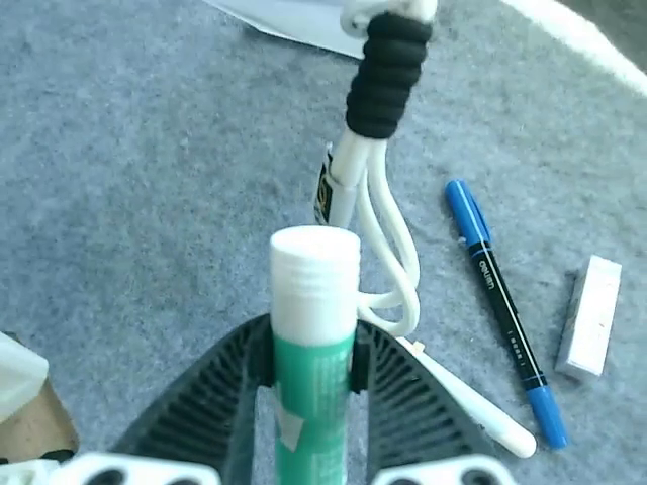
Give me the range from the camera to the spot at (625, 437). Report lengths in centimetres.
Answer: 20 cm
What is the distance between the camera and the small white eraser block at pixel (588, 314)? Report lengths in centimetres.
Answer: 21 cm
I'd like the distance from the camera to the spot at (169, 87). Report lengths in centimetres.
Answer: 30 cm
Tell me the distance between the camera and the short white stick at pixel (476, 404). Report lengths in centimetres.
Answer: 20 cm
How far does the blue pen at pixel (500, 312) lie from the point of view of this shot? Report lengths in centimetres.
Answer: 22 cm
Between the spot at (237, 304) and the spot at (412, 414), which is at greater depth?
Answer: The spot at (237, 304)
